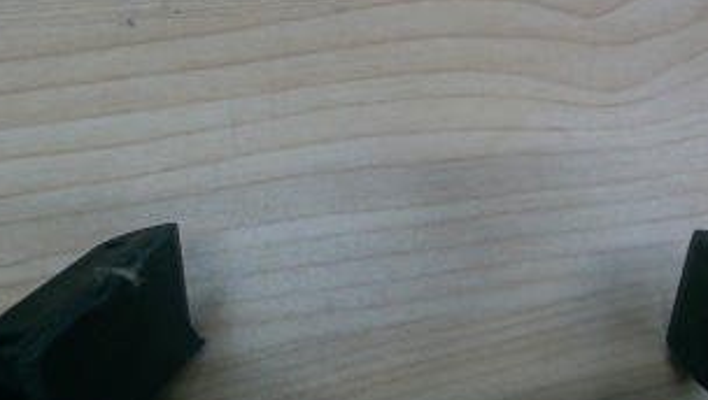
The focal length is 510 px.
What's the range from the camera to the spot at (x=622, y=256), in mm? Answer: 101 millimeters
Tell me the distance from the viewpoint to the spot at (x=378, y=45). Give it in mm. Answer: 131 millimeters
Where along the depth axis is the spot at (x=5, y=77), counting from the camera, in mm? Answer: 131 millimeters
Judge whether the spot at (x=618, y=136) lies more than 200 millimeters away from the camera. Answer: No
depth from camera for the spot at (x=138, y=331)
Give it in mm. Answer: 72 millimeters
